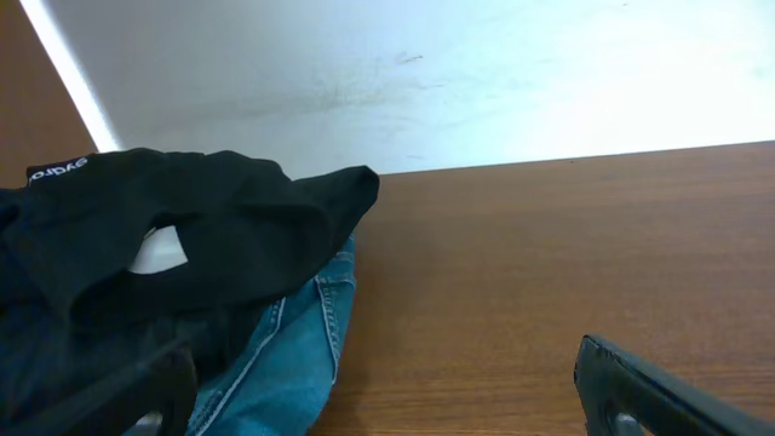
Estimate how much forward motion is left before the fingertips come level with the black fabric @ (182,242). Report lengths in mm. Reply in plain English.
Something like 129 millimeters.
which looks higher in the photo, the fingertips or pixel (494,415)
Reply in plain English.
In the photo, the fingertips appear higher than pixel (494,415).
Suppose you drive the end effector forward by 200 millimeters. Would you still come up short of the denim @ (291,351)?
nope
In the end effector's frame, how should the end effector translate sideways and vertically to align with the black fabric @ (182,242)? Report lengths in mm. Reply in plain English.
Go 121 millimeters to the left and 42 millimeters down.
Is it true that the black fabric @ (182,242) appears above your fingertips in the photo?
Yep.
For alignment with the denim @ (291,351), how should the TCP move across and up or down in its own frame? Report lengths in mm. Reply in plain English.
The sideways and vertical offset from the gripper's axis to the denim @ (291,351) is 69 millimeters to the left and 136 millimeters down.
